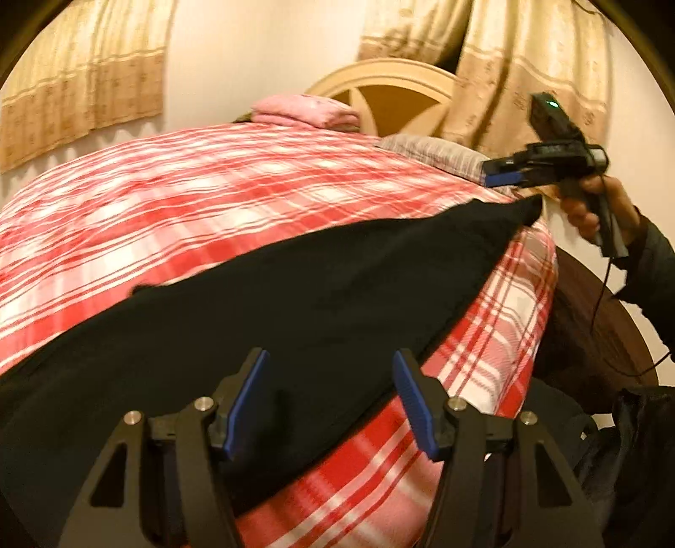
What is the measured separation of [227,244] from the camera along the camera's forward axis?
25.1 cm

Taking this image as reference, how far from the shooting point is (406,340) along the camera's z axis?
0.614 feet

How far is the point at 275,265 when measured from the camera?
0.708 ft

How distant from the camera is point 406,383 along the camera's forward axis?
0.10 metres

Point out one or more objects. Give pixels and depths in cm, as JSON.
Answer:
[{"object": "black pants", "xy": [295, 304], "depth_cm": 19.0}, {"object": "red plaid bedcover", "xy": [190, 202], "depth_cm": 31.7}, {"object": "grey striped pillow", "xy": [435, 154], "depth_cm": 87.0}, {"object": "folded pink blanket", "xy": [304, 110], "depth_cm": 112.1}, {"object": "cream headboard", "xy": [380, 80], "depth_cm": 113.8}]

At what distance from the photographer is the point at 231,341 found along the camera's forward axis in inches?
6.08

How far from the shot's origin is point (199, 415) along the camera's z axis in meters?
0.07

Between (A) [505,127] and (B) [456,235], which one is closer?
(B) [456,235]

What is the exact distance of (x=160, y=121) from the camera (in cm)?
142.2

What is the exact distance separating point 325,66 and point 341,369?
2.04 metres

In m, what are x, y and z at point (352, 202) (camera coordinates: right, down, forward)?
(0.036, -0.133, 0.388)

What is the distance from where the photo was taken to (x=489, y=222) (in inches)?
12.77

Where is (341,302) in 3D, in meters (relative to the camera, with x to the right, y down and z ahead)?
(0.010, 0.012, 0.202)

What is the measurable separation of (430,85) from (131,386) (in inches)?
60.92

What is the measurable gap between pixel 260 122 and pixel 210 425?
1658mm

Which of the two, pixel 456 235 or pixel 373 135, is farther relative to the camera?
pixel 373 135

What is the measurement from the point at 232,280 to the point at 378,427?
0.497 ft

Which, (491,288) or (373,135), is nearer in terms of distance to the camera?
(491,288)
